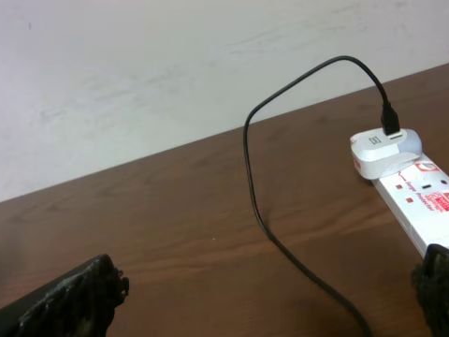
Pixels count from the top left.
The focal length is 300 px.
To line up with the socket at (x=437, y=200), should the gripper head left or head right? Right
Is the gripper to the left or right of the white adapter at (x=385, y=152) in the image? Left
